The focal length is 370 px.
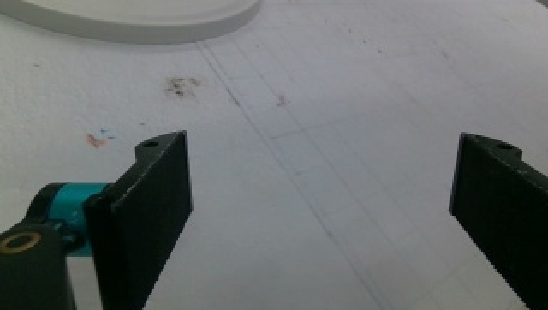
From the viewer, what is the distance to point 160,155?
0.087m

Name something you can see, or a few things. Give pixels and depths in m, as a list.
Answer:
- white mat (369, 88): 0.248 m

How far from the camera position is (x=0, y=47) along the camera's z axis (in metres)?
0.181

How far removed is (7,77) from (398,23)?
1.001ft

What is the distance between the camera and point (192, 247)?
0.141 m

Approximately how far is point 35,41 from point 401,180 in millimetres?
202

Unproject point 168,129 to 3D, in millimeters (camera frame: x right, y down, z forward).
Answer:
(-49, -12, 176)

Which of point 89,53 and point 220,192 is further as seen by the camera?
point 89,53

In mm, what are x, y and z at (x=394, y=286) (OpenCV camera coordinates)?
(50, 54, 153)

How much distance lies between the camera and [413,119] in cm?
23.9

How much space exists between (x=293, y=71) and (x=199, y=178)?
0.356 ft

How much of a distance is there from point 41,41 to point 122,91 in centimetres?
5.3

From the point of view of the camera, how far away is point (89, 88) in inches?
7.05

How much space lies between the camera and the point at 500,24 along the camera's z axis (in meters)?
0.427

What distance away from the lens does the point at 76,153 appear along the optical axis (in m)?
0.153

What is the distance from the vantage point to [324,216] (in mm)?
167

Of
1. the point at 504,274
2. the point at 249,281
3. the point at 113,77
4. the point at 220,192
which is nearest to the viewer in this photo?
the point at 504,274

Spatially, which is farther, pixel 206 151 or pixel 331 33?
pixel 331 33
